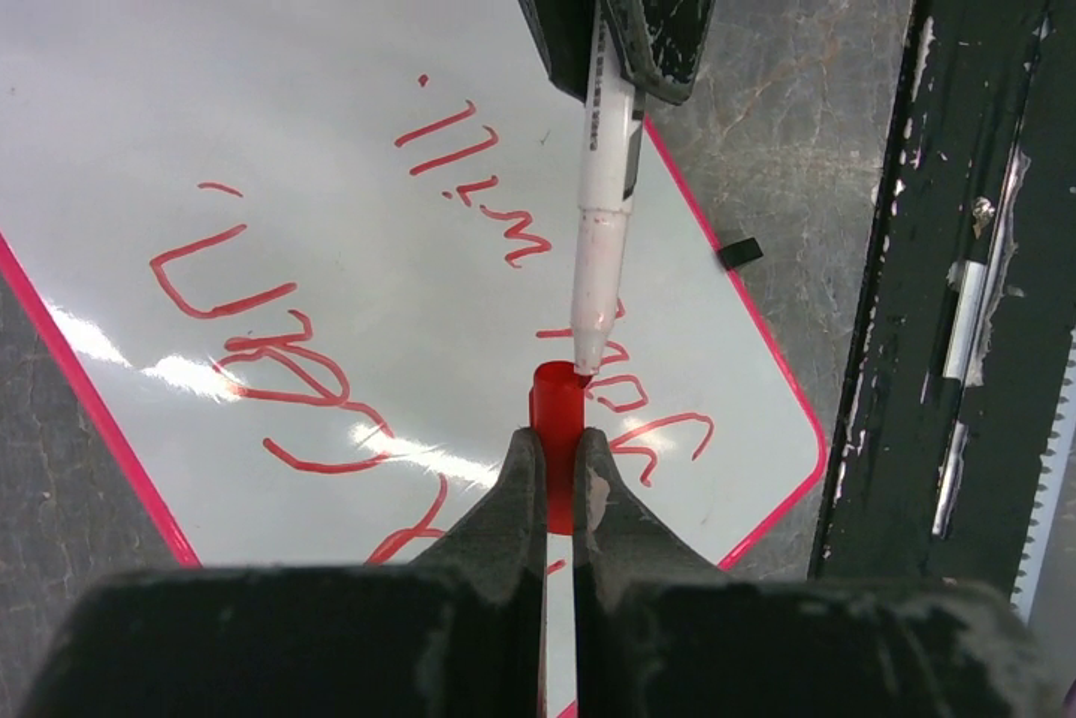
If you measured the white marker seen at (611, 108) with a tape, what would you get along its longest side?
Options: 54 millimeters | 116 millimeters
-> 54 millimeters
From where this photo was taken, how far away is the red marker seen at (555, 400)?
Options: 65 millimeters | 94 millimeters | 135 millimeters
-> 135 millimeters
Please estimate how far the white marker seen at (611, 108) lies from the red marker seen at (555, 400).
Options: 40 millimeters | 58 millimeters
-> 58 millimeters
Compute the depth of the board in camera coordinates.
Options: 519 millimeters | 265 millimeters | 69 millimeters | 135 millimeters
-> 265 millimeters
